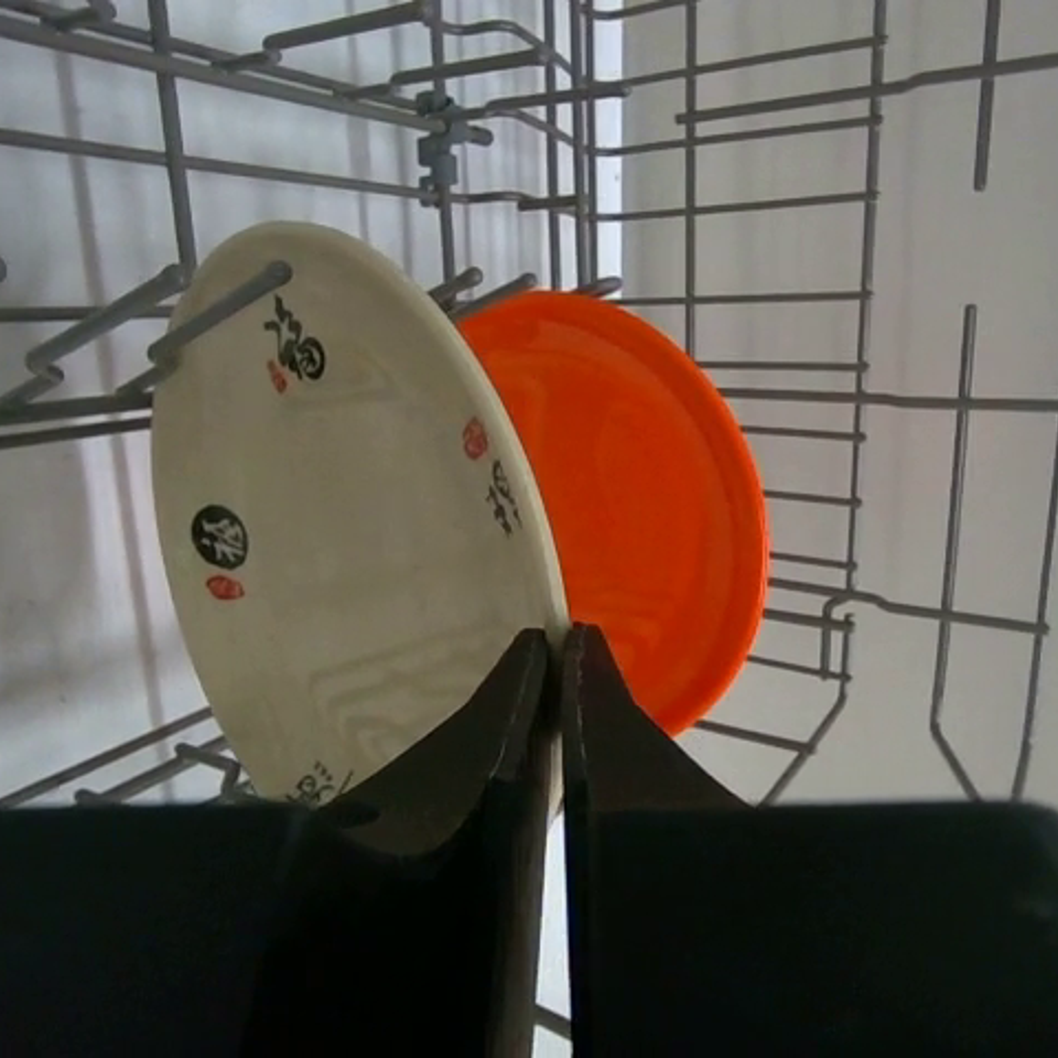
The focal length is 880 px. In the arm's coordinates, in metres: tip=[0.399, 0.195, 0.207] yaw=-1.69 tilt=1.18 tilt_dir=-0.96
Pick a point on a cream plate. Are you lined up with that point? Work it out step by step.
Cream plate: at (355, 538)
Spot straight below the gripper: (439, 626)
Offset right in the picture ~ 0.005 m (measured parallel to the ground, though from here the point appears left of the landing spot)
Offset up in the picture ~ 0.013 m
Picture right, in the arm's axes = (cos(yaw), sin(yaw)) = (cos(-1.69), sin(-1.69)) = (-0.119, -0.993)
Picture up, in the arm's axes = (-sin(yaw), cos(yaw)) = (0.993, -0.119)
Move = offset right * picture right + offset up * picture up = 0.005 * (-0.119, -0.993) + 0.013 * (0.993, -0.119) = (0.012, -0.007) m
Target = tip + move = (0.399, 0.195) + (0.012, -0.007) = (0.411, 0.188) m
Length of the move = sqrt(0.012**2 + (-0.007)**2) = 0.014 m
Lined up (within 0.02 m)? 0.014 < 0.02, so yes
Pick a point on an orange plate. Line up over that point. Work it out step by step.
Orange plate: at (635, 446)
Spot straight below the gripper: (439, 626)
Offset right in the picture ~ 0.111 m
Offset up in the picture ~ 0.021 m
Picture right, in the arm's axes = (cos(yaw), sin(yaw)) = (cos(-1.69), sin(-1.69)) = (-0.119, -0.993)
Picture up, in the arm's axes = (-sin(yaw), cos(yaw)) = (0.993, -0.119)
Move = offset right * picture right + offset up * picture up = 0.111 * (-0.119, -0.993) + 0.021 * (0.993, -0.119) = (0.008, -0.113) m
Target = tip + move = (0.399, 0.195) + (0.008, -0.113) = (0.407, 0.082) m
Length of the move = sqrt(0.008**2 + (-0.113)**2) = 0.113 m
Lined up already (within 0.02 m)? 0.113 >= 0.02, so no
